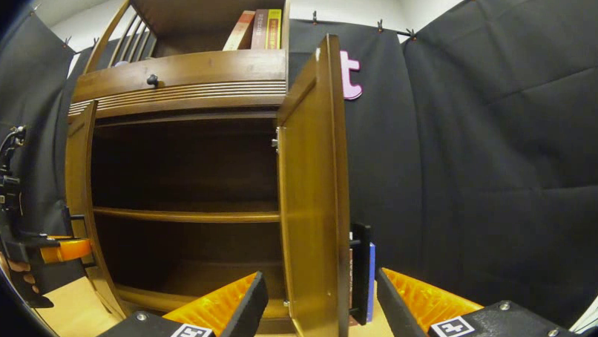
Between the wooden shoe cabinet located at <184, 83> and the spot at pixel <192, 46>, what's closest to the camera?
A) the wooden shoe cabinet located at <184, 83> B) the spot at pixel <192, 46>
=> A
